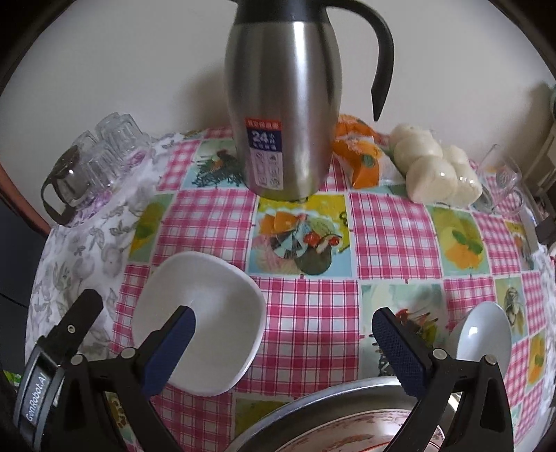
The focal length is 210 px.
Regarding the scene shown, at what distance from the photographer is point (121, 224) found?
0.868ft

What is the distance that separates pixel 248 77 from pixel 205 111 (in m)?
0.265

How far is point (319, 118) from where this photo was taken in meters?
0.179

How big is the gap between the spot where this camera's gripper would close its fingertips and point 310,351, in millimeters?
94

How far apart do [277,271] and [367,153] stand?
19.4 cm

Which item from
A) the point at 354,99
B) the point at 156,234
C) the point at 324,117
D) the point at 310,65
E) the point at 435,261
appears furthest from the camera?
the point at 354,99

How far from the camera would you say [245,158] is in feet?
0.760

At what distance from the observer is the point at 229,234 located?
24.8 cm

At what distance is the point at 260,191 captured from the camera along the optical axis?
0.268 metres

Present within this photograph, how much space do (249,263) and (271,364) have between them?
0.360ft

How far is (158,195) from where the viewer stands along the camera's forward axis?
0.285 metres

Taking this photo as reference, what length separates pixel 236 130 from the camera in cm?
20.2

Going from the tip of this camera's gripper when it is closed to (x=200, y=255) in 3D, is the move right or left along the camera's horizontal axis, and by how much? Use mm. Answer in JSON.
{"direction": "left", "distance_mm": 69}

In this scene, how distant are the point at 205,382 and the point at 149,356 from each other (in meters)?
0.089

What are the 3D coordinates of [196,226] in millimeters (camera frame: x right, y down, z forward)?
(-107, -23, 254)

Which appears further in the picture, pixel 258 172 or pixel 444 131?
pixel 444 131

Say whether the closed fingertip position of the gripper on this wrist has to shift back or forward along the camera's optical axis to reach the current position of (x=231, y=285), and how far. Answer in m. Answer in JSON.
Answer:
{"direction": "forward", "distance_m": 0.042}

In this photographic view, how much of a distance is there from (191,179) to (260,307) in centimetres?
24.1

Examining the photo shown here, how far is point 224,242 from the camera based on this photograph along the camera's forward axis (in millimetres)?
243

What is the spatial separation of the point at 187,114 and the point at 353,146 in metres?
0.331

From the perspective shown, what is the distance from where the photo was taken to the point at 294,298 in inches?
8.43

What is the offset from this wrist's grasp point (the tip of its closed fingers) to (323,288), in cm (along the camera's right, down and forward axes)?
(4.2, 0.8, 8.9)

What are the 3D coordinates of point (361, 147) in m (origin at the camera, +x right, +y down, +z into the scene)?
(0.110, -0.135, 0.259)

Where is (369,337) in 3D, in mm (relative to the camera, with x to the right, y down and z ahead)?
(89, 94, 191)

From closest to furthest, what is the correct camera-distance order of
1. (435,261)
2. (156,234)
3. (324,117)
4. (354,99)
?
(324,117)
(435,261)
(156,234)
(354,99)

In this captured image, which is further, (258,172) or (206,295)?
(258,172)

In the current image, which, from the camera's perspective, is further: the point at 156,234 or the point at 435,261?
the point at 156,234
